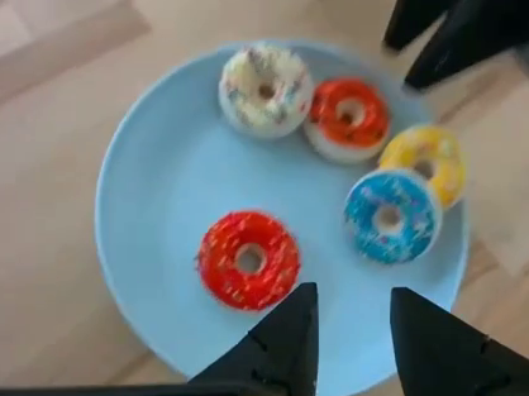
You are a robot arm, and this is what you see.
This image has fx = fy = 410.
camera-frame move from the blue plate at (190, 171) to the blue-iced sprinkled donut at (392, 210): 4 inches right, 1 inch down and 0 inches back
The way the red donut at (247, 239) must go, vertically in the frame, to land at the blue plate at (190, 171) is up.
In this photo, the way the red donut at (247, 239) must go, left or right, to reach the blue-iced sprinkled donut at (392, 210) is right.
